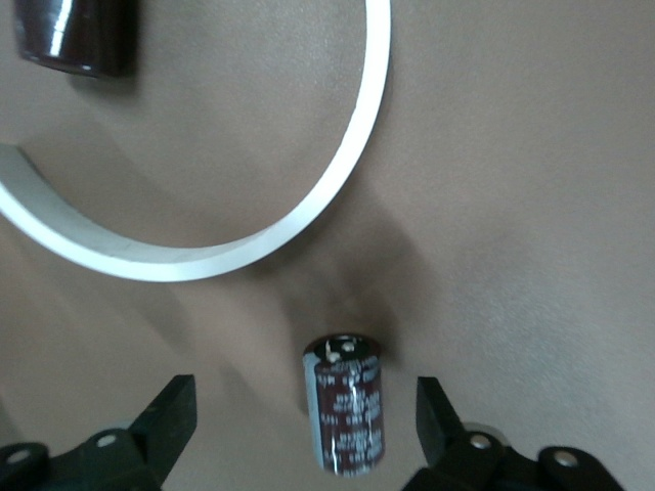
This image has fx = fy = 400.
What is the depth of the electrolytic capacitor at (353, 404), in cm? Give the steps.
Actual span ≈ 2.9 cm
Endpoints: (308, 409), (382, 401)
Span in the image = sqrt((382 - 308)^2 + (409 - 401)^2) = 74 px
Distance from the camera = focal length * actual span / span in the image = 400 * 2.9 / 74 = 15.7 cm
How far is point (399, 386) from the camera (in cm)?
17.2
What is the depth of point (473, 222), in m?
0.153
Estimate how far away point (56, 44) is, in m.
0.129
